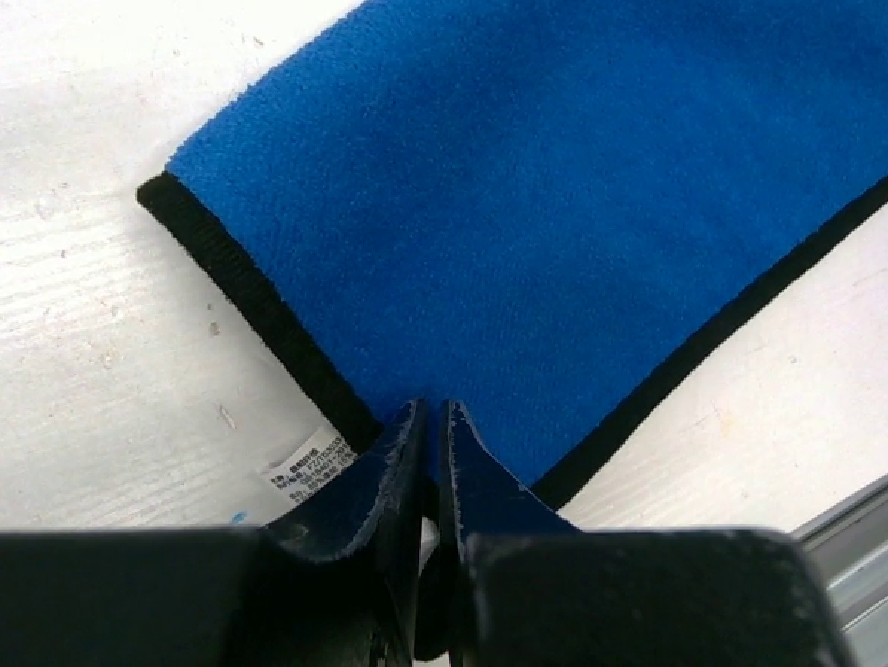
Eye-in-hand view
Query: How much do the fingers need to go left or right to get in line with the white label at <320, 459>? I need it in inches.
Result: left by 1.2 inches
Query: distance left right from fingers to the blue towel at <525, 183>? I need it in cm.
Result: right by 2.5 centimeters
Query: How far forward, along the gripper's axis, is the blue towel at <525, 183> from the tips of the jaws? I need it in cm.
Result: approximately 6.0 centimeters
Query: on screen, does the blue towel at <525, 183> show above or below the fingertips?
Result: above
